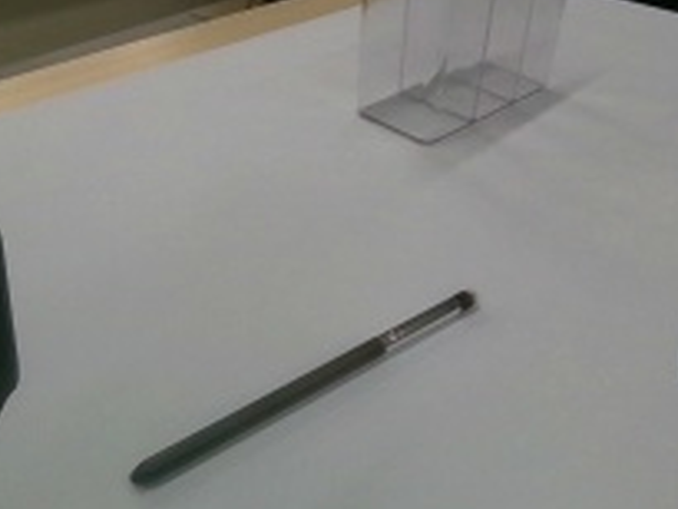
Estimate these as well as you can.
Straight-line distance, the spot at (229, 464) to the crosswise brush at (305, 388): 3.9 cm.
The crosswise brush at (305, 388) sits 26.0 cm from the camera.
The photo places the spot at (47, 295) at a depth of 29.6 cm.
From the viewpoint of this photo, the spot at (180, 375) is 26.6 cm away.
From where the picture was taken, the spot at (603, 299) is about 31.3 cm away.
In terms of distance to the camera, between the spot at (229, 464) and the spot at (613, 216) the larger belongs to the spot at (613, 216).
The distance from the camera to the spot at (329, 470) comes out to 23.7 cm.
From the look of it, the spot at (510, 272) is 32.4 cm from the camera.
